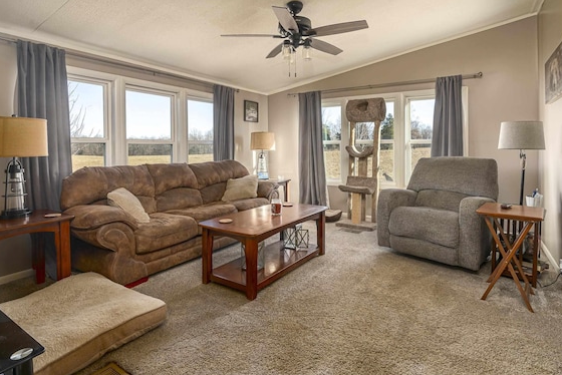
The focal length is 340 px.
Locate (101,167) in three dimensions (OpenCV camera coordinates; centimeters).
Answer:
(-181, -20, 348)

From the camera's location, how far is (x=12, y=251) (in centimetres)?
307

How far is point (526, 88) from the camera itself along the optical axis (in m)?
4.24

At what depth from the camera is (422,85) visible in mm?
4904

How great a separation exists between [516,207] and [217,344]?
251cm

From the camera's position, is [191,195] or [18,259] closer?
[18,259]

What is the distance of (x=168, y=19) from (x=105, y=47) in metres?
0.89

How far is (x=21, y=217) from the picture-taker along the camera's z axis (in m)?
2.69

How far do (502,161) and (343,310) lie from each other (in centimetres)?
344

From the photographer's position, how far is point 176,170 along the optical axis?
164 inches

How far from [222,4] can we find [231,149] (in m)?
2.50

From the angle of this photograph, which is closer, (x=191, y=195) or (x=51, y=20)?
(x=51, y=20)

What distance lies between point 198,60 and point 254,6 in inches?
56.2

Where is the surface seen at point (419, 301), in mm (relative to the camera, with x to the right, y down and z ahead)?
(1014, 830, 2440)

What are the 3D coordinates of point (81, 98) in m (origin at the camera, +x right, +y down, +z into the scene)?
(-2.15, -0.96, 3.74)

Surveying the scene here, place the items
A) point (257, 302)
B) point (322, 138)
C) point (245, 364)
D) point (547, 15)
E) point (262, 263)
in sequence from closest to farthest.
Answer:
1. point (245, 364)
2. point (257, 302)
3. point (262, 263)
4. point (547, 15)
5. point (322, 138)

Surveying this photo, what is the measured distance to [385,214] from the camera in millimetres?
3530

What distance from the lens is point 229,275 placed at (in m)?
2.79

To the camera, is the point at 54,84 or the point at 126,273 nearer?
the point at 126,273

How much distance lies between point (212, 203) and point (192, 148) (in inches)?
41.7

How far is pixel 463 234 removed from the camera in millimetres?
2957

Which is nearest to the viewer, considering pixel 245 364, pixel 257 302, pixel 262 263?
pixel 245 364

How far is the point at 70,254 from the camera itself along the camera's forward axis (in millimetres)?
2907
